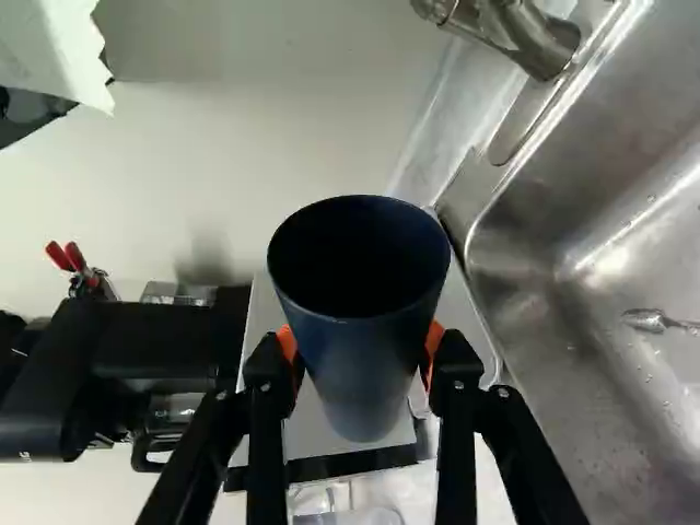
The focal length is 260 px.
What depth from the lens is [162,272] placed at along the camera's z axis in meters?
0.628

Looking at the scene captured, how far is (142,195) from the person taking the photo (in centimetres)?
47.1

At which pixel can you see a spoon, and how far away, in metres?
(652, 318), 0.343 metres

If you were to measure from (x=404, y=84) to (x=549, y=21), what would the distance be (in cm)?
18.9

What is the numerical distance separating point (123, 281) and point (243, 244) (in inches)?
12.67

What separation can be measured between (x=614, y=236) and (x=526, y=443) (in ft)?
1.512

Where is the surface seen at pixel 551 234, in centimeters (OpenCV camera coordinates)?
(31.1, -6.2, 42.2)

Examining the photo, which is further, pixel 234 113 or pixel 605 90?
pixel 234 113

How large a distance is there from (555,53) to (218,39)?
39.2 cm

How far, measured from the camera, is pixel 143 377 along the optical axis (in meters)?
0.424

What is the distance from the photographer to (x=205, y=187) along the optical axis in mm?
474

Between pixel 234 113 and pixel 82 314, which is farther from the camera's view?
pixel 82 314

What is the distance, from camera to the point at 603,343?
1.260 ft

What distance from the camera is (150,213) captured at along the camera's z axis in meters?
0.502

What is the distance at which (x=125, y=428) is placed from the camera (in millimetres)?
481

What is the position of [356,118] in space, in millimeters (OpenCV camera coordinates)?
(-6, -245, 416)

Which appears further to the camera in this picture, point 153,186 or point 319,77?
point 153,186

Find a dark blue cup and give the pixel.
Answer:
(362, 372)

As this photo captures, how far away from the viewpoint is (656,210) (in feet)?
1.165
